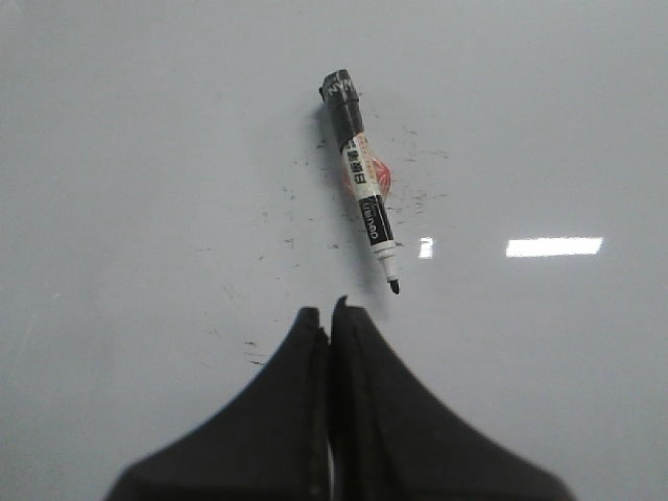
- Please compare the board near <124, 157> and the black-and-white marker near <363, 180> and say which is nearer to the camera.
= black-and-white marker
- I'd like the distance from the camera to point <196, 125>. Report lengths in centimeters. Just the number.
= 34.3
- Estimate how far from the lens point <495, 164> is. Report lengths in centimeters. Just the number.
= 32.3
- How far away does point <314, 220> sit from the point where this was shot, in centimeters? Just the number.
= 33.0
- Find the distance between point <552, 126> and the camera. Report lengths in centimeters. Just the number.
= 32.2
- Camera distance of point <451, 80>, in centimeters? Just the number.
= 33.2
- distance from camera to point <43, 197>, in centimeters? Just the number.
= 34.8
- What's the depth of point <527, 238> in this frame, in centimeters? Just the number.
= 31.7
